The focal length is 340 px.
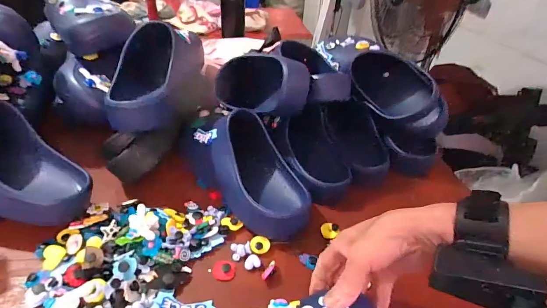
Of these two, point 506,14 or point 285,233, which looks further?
point 506,14

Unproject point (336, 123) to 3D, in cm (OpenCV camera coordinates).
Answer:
(10.6, -5.0, 56.0)

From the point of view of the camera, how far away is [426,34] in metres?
1.02

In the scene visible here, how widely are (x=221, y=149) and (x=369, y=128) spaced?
0.25 m

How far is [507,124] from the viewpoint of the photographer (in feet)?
3.49

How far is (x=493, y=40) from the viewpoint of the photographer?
1423 millimetres

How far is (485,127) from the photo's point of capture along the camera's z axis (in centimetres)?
114.9

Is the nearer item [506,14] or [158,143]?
[158,143]

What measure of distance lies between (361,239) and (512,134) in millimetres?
1007

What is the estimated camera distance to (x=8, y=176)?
1.371 feet

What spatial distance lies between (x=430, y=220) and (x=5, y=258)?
455 millimetres

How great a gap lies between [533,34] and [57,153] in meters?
1.53

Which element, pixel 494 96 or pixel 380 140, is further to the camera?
pixel 494 96

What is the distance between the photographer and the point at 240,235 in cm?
43.5

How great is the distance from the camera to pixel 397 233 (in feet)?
0.95

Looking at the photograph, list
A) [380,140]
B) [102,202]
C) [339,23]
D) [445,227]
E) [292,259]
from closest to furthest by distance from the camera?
[445,227] → [292,259] → [102,202] → [380,140] → [339,23]

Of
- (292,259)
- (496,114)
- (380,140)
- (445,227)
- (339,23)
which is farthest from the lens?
(339,23)

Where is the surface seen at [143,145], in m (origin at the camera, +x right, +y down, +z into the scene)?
(-0.185, -0.012, 0.477)

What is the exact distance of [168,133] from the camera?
19.27 inches

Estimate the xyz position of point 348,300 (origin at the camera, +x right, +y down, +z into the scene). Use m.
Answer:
(0.066, 0.129, 0.297)

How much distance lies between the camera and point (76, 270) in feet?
1.22

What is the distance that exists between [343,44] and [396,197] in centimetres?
30.5

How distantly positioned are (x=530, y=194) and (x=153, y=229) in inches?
33.04
